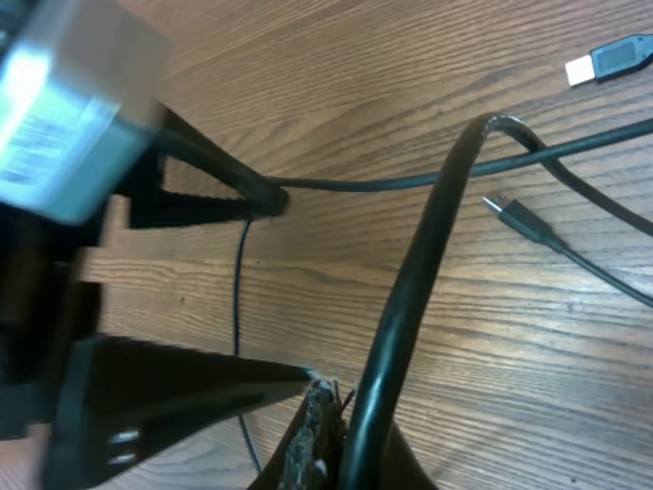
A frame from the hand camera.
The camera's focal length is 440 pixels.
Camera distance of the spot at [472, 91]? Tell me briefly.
The spot at [472, 91] appears at a camera distance of 271mm.
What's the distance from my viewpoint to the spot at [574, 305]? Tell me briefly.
The spot at [574, 305] appears at a camera distance of 222mm.
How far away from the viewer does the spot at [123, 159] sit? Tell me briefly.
The spot at [123, 159] is at a depth of 108mm.
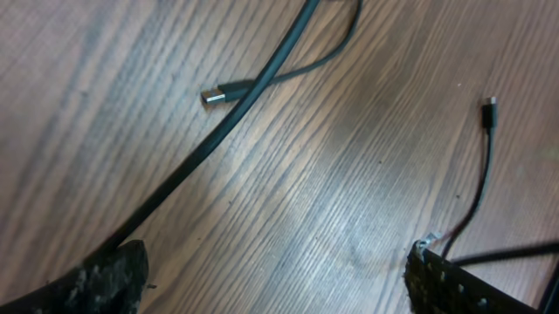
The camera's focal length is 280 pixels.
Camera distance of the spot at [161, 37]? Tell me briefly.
The spot at [161, 37] appears at a camera distance of 188mm.
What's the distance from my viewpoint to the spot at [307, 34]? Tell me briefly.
The spot at [307, 34] appears at a camera distance of 219mm.
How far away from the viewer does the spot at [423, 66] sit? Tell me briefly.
The spot at [423, 66] is at a depth of 253mm.
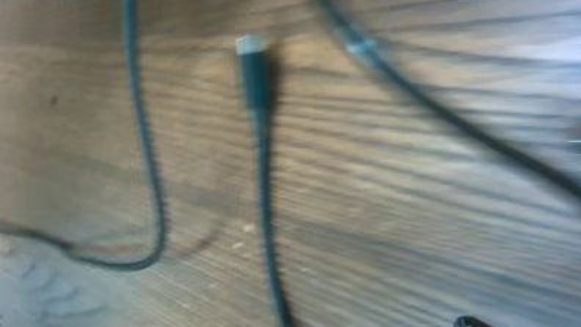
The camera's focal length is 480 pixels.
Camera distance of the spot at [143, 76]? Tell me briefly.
The spot at [143, 76] appears at a camera distance of 252mm.
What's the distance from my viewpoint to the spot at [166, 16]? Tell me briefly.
The spot at [166, 16] appears at a camera distance of 238mm.
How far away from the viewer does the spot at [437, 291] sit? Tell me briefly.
The spot at [437, 291] is at a depth of 168mm.
